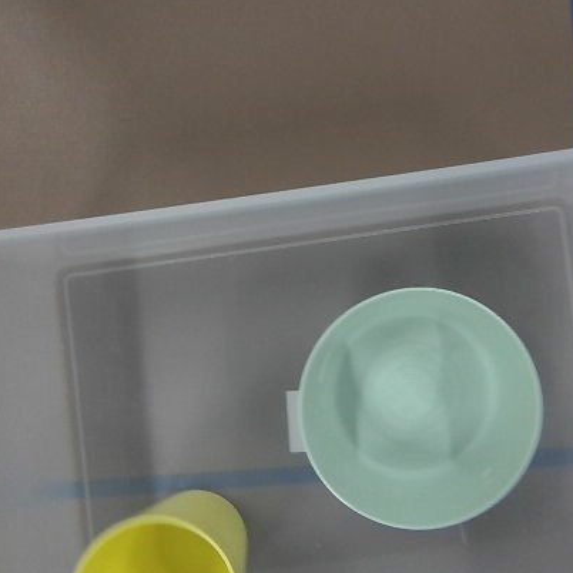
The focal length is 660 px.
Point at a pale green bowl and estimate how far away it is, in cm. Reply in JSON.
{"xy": [419, 396], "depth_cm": 37.0}
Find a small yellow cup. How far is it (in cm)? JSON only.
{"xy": [188, 559], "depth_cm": 36.6}
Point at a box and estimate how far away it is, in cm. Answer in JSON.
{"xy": [121, 354], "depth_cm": 38.0}
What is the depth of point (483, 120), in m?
0.379
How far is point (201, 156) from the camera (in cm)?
38.6
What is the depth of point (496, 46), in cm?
38.1
